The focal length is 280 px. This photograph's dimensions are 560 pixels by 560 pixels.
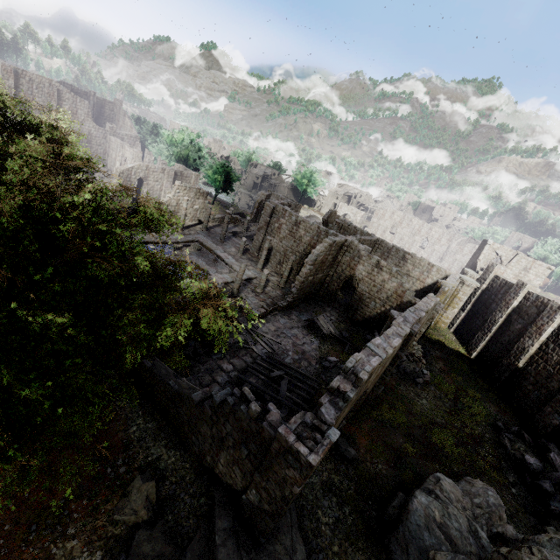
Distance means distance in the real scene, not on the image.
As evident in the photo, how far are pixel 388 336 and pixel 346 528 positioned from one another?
782cm

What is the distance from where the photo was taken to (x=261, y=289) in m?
26.5

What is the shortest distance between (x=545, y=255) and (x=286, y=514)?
8344cm

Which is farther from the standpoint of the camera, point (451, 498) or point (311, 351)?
point (311, 351)

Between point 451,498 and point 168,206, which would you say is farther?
point 168,206

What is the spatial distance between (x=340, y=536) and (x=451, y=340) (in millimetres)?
24767

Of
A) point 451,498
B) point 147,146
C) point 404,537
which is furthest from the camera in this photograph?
point 147,146

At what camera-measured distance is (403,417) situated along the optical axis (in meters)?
17.6

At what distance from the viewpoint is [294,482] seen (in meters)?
7.99

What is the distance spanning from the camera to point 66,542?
878 cm

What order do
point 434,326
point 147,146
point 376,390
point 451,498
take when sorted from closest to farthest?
1. point 451,498
2. point 376,390
3. point 434,326
4. point 147,146

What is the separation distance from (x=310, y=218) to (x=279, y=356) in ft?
176

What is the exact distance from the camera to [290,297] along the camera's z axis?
2533 cm

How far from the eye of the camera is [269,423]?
8914 mm

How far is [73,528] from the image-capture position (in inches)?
358

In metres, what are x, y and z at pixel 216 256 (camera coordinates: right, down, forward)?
(-6.93, -2.53, 30.61)

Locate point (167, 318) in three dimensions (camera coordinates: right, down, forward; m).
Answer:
(-2.55, 0.88, 6.36)

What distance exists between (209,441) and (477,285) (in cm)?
3077

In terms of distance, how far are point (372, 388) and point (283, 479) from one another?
9.58 metres

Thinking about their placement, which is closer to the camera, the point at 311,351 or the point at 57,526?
the point at 57,526

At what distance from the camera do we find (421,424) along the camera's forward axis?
17.4m

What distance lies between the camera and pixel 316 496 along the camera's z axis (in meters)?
12.0

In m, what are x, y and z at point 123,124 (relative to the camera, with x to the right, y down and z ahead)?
(-32.53, -32.35, 58.31)
